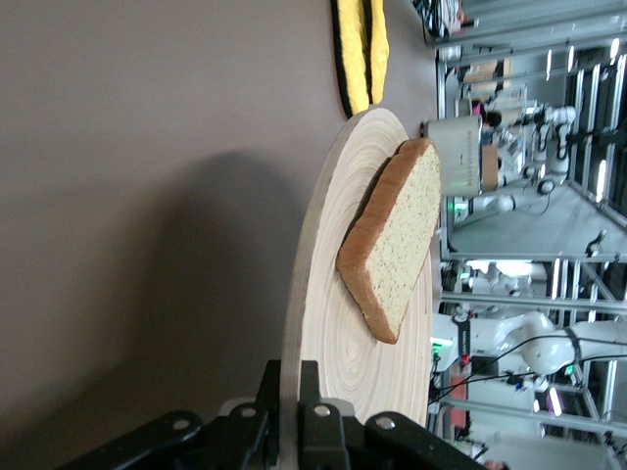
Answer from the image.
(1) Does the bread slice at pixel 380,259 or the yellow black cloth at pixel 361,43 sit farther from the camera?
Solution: The yellow black cloth
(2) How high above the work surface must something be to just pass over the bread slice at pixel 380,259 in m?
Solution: ~0.133 meters
